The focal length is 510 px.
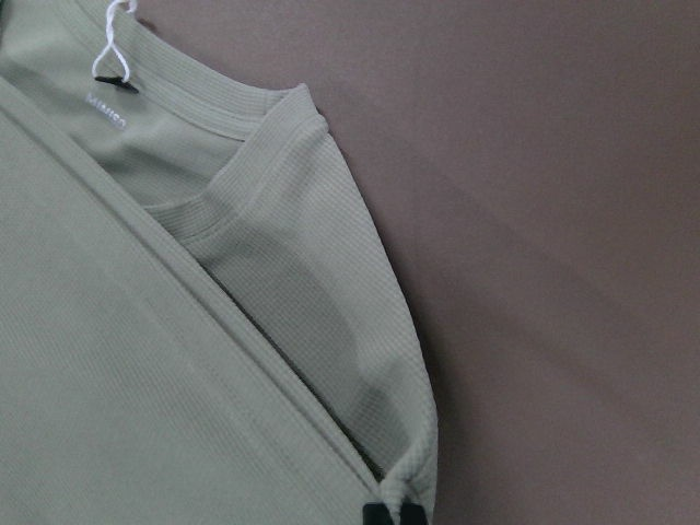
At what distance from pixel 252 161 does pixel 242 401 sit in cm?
10.9

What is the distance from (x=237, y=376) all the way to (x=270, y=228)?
6.9 cm

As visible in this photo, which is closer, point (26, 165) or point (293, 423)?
point (293, 423)

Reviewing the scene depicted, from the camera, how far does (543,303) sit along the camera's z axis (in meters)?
0.21

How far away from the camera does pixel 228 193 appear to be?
23.9cm

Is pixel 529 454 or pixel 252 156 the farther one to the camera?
pixel 252 156

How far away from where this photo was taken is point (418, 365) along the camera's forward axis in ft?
0.61

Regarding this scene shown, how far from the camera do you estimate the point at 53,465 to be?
0.24m

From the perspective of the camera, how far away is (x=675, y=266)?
20.4 cm

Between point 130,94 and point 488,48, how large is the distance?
17.2 centimetres

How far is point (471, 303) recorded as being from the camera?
218 millimetres

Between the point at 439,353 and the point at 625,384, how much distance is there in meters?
0.07

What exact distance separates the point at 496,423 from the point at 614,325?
6.3cm

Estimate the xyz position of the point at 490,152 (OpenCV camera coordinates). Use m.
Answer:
(0.060, -0.047, 0.220)

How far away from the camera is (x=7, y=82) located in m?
0.26

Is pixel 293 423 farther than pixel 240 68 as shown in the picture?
No

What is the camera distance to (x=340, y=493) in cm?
17.9

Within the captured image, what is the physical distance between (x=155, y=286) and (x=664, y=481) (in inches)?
9.07

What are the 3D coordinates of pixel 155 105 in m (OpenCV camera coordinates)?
(-0.096, -0.076, 0.248)

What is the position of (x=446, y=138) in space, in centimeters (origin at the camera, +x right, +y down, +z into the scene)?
(4.2, -5.4, 22.3)

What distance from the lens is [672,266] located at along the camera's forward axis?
20.4 centimetres
